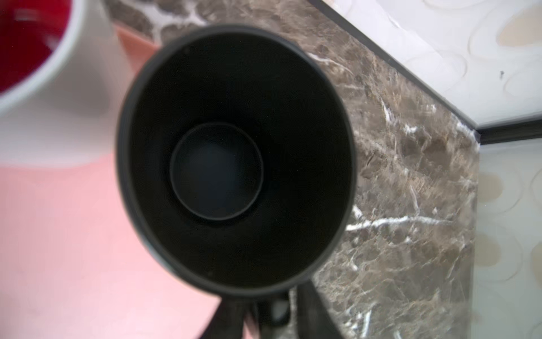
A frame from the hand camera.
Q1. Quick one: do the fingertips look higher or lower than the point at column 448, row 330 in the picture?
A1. In the picture, the fingertips appear higher than the point at column 448, row 330.

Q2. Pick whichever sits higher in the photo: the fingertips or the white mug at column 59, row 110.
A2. The white mug at column 59, row 110 is higher in the photo.

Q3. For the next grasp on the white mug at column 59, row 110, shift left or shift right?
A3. Left, no doubt.

